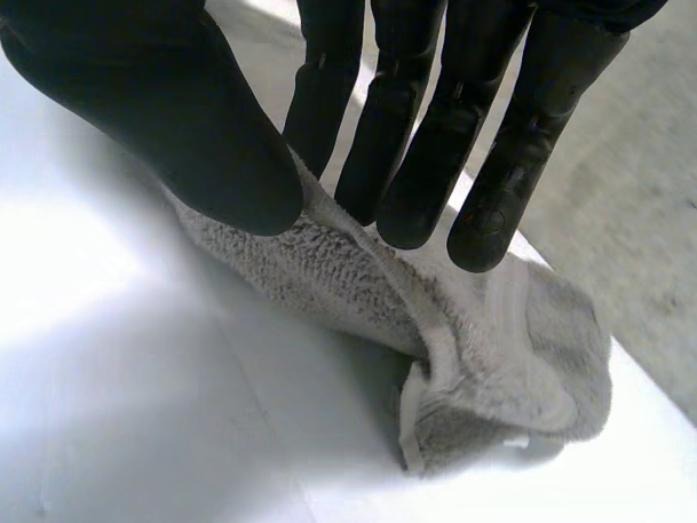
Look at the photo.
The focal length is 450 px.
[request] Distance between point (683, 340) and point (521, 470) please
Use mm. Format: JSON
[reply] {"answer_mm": 411}
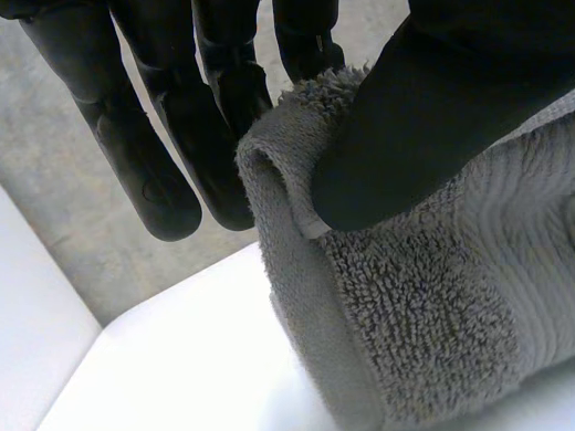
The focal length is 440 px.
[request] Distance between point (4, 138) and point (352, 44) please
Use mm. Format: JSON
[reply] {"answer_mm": 491}
